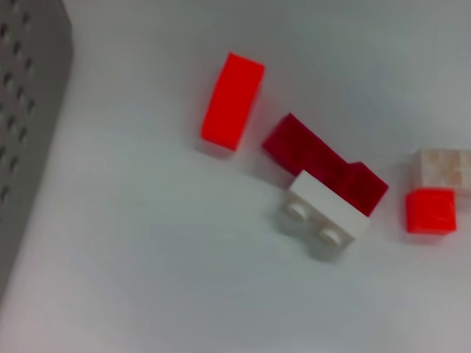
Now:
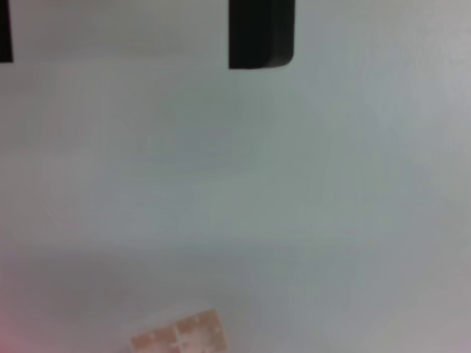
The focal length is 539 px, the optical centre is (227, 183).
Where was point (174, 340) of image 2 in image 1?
[458, 165]
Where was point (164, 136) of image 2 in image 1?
out of view
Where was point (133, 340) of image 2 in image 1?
[423, 152]
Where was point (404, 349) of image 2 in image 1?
out of view
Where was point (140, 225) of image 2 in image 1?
[438, 73]
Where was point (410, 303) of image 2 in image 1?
out of view
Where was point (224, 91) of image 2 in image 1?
out of view
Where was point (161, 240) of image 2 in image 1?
[453, 91]
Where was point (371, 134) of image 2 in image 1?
out of view
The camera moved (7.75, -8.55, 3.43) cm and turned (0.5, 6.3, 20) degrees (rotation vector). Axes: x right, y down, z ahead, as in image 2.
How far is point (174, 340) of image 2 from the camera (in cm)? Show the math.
Match in image 1: (458, 165)
Lens distortion: small
Corrected for the turn = (458, 165) rotated by (-0.5, -6.3, -20) degrees = (373, 105)
Disparity in y = 105 − 340 = -235 px
Pixels from centre = 105 − 183 = -78 px
Depth = (focal length × move down − pixels from centre × move ahead) / disparity = (539 × (-8.55) − (-78) × 3.43) / (-235) = (-4608.45 − (-267.54)) / (-235) = -4340.91 / (-235) = 18.5 cm
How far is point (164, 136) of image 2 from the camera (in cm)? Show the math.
Match in image 1: out of view, so can't triangulate
Depth ≈ 21.9 cm
